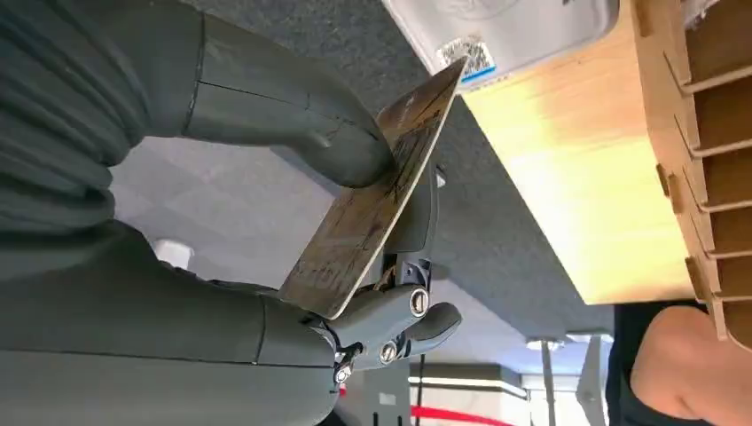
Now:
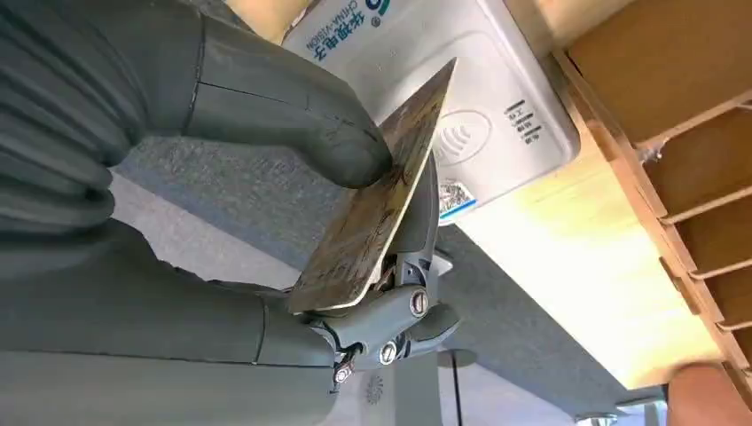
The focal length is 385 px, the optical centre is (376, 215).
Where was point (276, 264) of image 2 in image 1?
[271, 155]
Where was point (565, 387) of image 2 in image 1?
[526, 311]
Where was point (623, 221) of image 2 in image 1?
[631, 127]
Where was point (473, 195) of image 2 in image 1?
[494, 60]
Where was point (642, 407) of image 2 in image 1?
[589, 338]
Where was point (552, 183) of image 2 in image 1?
[574, 70]
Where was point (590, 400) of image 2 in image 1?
[545, 325]
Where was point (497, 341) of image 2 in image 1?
[474, 261]
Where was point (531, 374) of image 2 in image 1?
[498, 296]
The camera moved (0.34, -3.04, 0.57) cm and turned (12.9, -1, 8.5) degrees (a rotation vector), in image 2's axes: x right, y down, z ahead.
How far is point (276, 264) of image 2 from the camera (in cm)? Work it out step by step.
Same point in image 1: (271, 155)
Lens distortion: small
Without the rotation = (271, 155) rotated by (-12.9, 1, -8.5) degrees = (277, 257)
Disparity in y = 257 - 264 = -7 px, too small to triangulate
Depth by eye ~ 163.2 cm
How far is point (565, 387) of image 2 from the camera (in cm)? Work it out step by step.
Same point in image 1: (526, 311)
Lens distortion: small
Without the rotation = (526, 311) rotated by (-12.9, 1, -8.5) degrees = (567, 384)
Disparity in y = 384 - 387 = -3 px, too small to triangulate
Depth by eye ~ 279.5 cm
